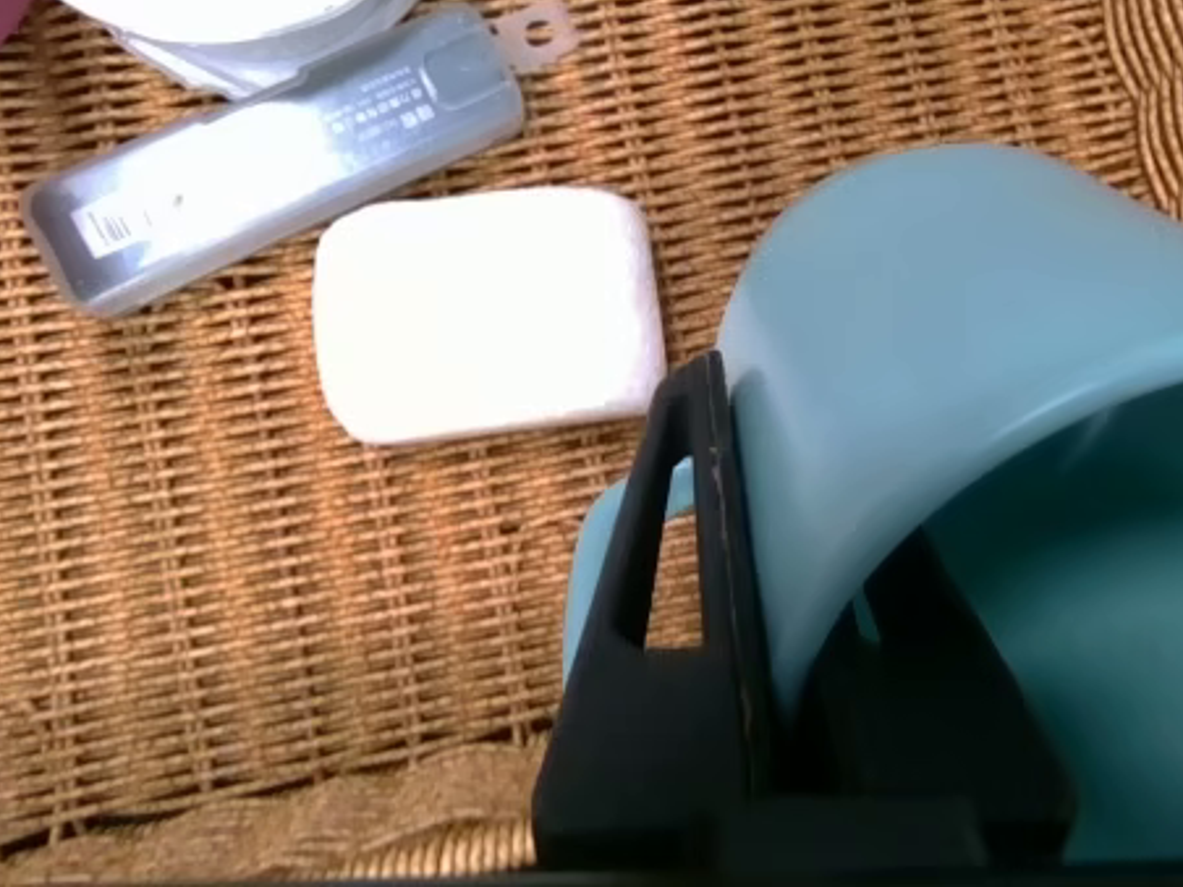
[request] If you listed the objects in the order a Hebrew reader scans a line, which comes first, the white soap bar or the grey packet located at <270, 160>?
[reply] The white soap bar
[request] If a zoomed-in crop is centered on the white soap bar and I want it on the grey packet located at <270, 160> instead, which way do I slide the crop, right or left?
[reply] Left
[request] If the photo were rotated 90 degrees clockwise, which would be further right: the grey packet located at <270, 160> or the white soap bar?
[reply] The grey packet
[request] Rotate this image 180 degrees: would the white soap bar then appear lower than the grey packet located at <270, 160>?
[reply] No
